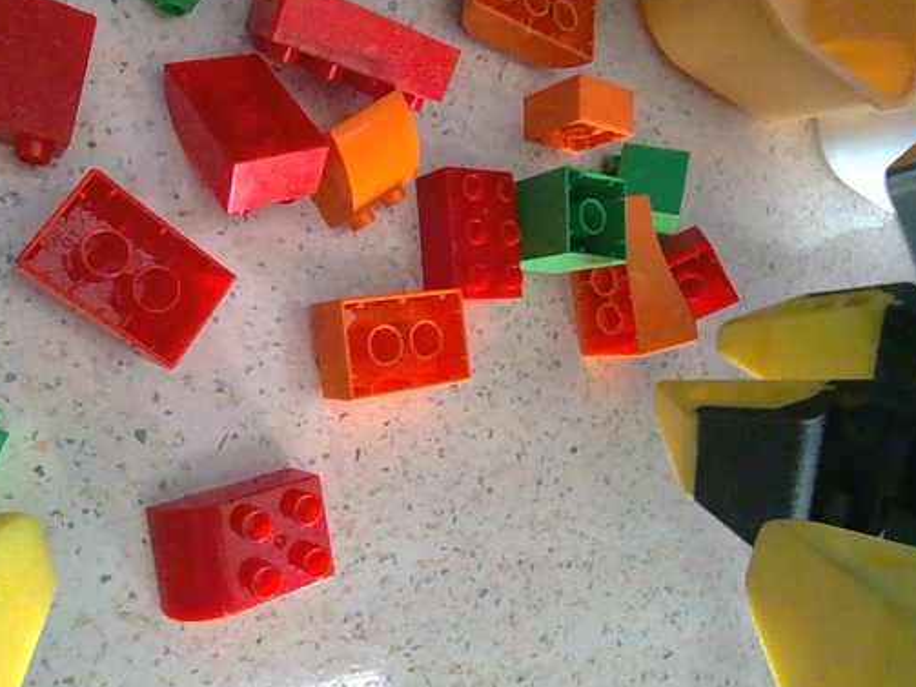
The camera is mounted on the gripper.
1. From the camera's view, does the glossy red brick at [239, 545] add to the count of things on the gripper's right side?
no
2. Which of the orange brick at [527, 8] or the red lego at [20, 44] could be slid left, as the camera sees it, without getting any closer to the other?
the red lego
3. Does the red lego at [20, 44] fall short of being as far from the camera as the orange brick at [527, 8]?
yes
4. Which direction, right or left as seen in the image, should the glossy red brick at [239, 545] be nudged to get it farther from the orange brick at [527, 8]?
left
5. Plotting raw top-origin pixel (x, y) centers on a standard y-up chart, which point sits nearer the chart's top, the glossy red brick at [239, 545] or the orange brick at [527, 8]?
the glossy red brick
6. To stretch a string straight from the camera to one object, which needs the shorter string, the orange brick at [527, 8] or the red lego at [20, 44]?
the red lego
